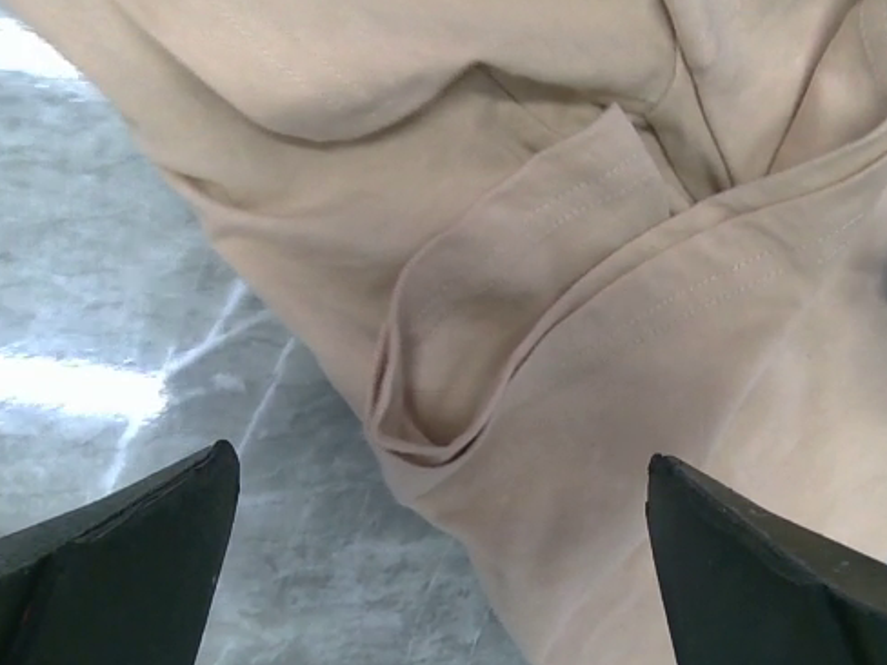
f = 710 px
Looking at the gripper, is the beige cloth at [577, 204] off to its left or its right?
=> right
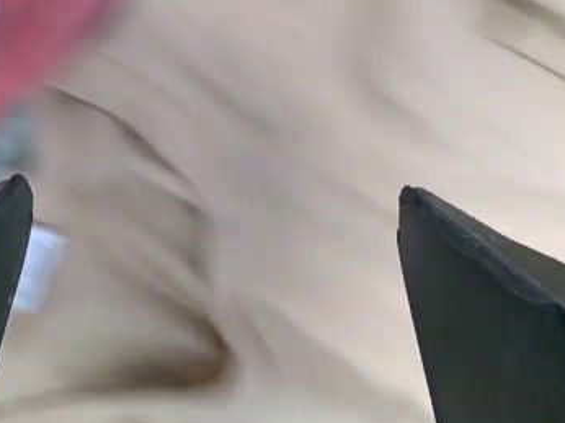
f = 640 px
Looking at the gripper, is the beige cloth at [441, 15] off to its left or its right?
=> right
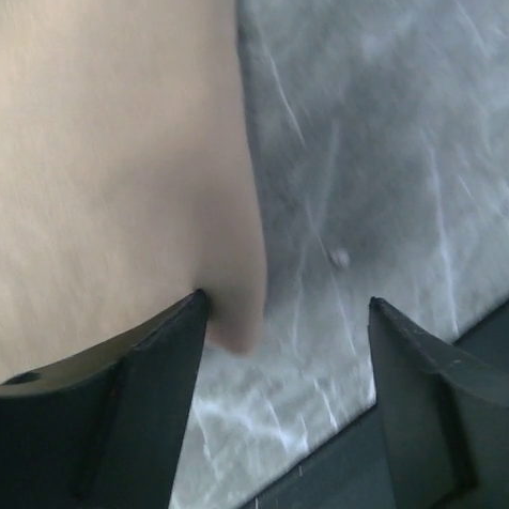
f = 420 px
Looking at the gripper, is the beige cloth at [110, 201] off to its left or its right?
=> left
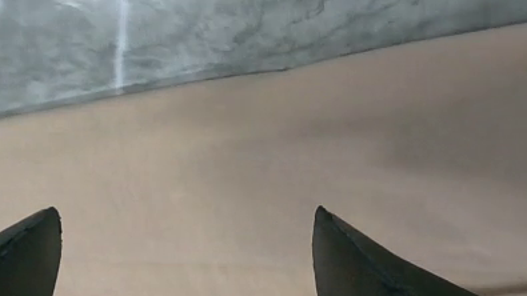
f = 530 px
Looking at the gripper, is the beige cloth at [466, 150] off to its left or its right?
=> right
